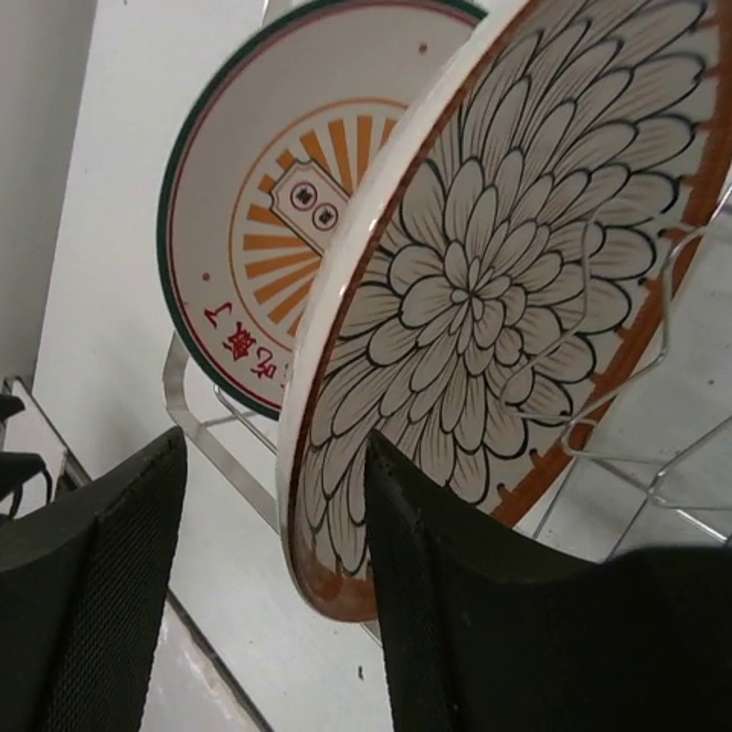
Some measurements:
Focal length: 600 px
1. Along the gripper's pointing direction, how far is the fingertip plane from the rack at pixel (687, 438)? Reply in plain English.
The gripper's remaining advance to be level with the rack is 5.6 centimetres.
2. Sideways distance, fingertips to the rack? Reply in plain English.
I need to move sideways to line up with the rack, and the move is 16.9 centimetres right.
